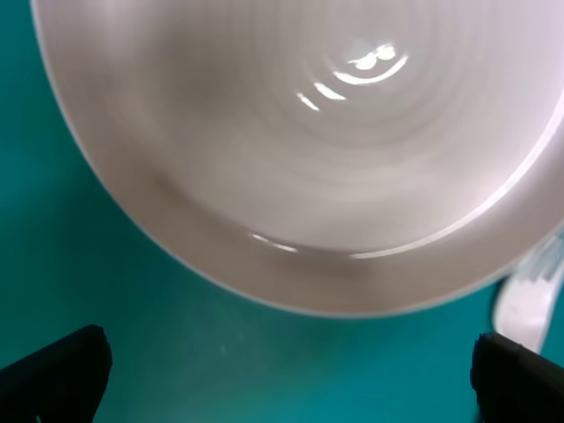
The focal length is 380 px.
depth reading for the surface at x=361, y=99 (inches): 5.2
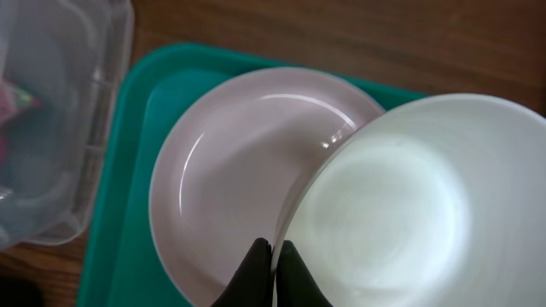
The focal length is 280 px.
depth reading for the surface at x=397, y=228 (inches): 4.8
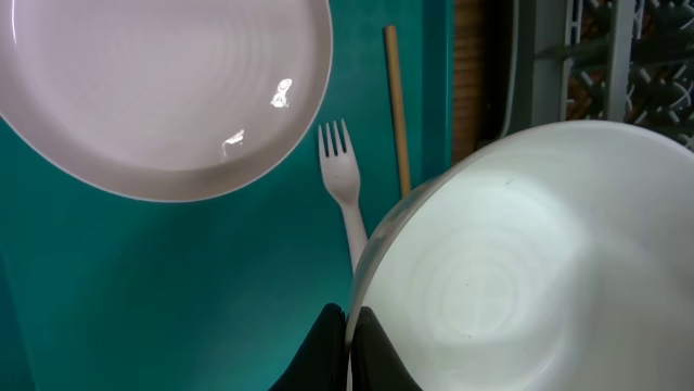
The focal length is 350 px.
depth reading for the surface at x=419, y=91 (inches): 9.6
